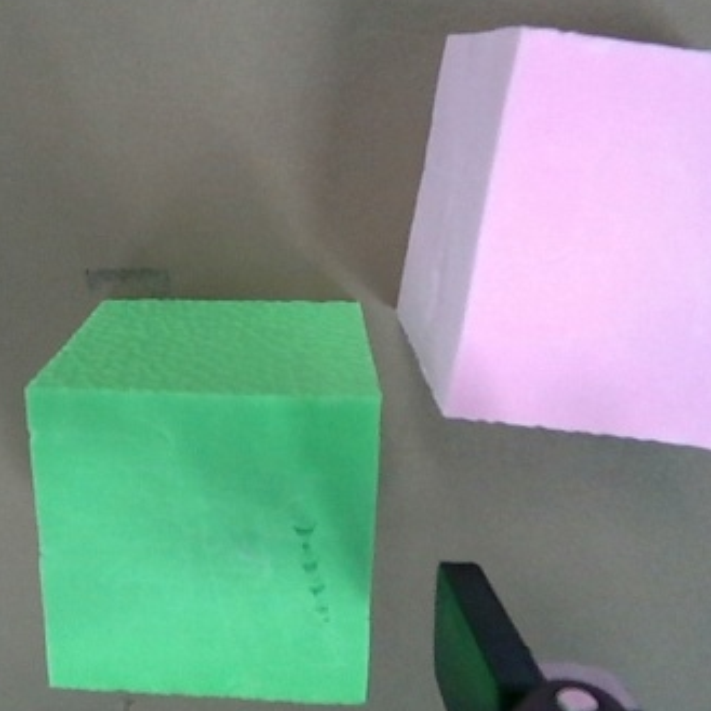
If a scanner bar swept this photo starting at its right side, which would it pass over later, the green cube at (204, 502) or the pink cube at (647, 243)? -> the green cube
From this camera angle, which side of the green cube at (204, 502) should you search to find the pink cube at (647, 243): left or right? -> right
